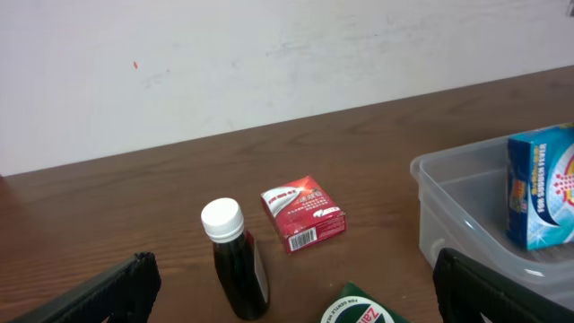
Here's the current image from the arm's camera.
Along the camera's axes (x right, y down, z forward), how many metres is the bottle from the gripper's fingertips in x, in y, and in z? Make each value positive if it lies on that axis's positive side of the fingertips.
(-0.038, 0.052, 0.136)

